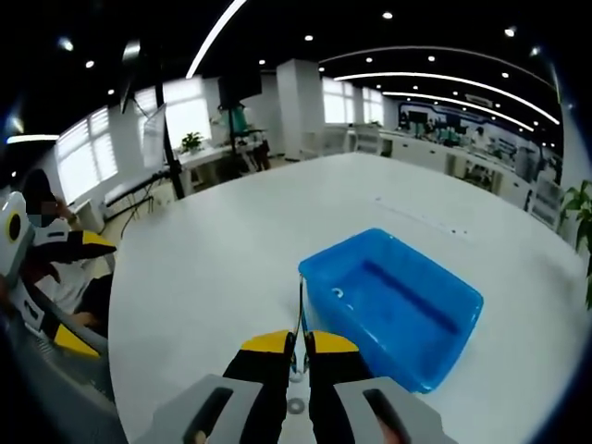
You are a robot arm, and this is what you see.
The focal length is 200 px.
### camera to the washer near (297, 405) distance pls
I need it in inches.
4.7 in

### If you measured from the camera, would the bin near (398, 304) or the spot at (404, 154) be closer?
the bin near (398, 304)

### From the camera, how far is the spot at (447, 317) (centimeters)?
15.8 cm

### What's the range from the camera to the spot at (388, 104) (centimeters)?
471.4 cm

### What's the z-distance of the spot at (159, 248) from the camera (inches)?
13.0 in

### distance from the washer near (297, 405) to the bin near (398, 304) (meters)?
0.150 m

